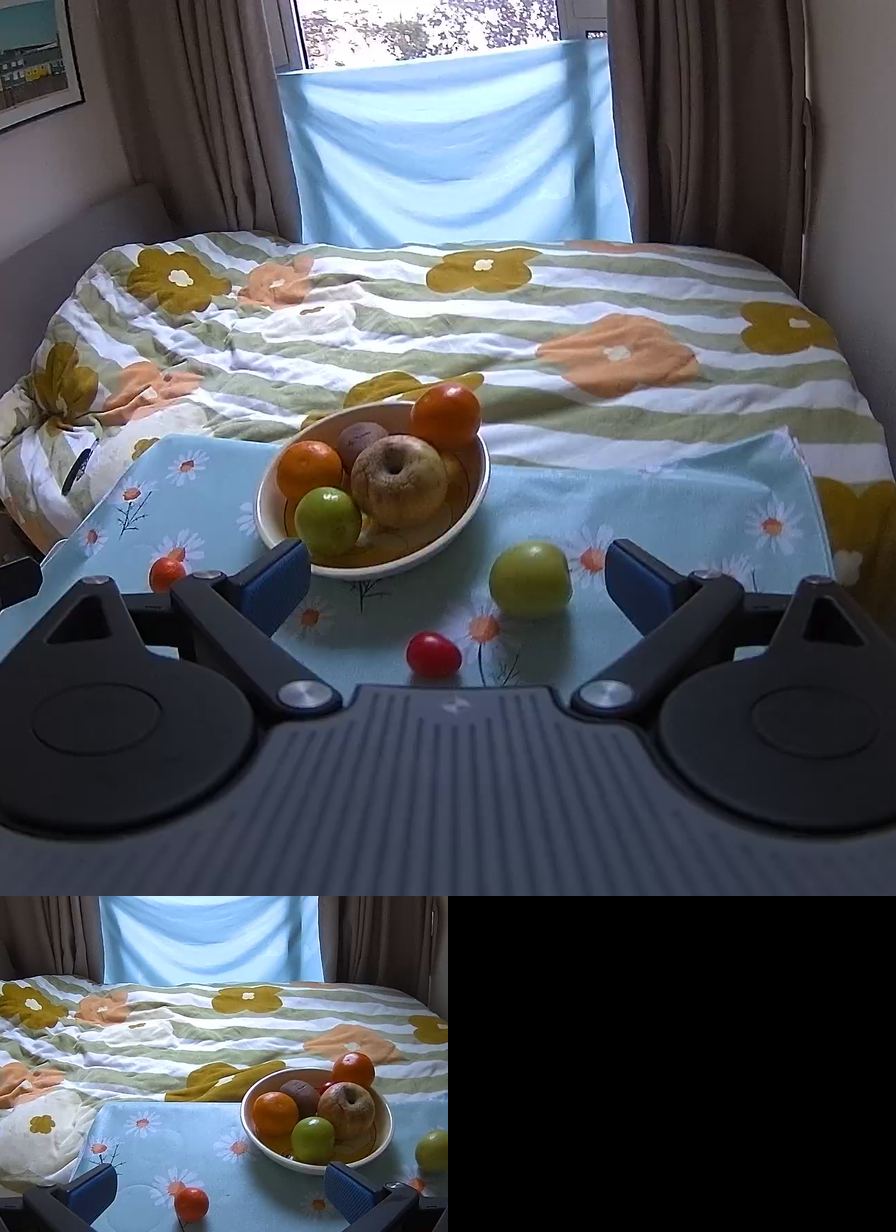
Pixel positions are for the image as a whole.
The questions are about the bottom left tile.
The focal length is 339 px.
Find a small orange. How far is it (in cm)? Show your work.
Pixel: (191, 1204)
Endpoints: (174, 1206), (208, 1204)
Size in pixels = sqrt((208 - 174)^2 + (1206 - 1204)^2) = 34 px
True size: about 3.5 cm
Distance from the camera = focal length * true size / size in pixels = 339 * 3.5 / 34 = 34.9 cm
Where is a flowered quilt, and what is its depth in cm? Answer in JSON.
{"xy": [180, 1038], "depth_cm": 107.3}
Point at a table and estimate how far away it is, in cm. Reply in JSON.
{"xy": [271, 1220], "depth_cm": 33.4}
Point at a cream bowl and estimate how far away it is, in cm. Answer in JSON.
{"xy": [384, 1134], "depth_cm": 38.7}
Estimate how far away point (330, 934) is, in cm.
140.5
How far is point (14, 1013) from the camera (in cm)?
107.9
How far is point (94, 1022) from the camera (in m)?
1.23
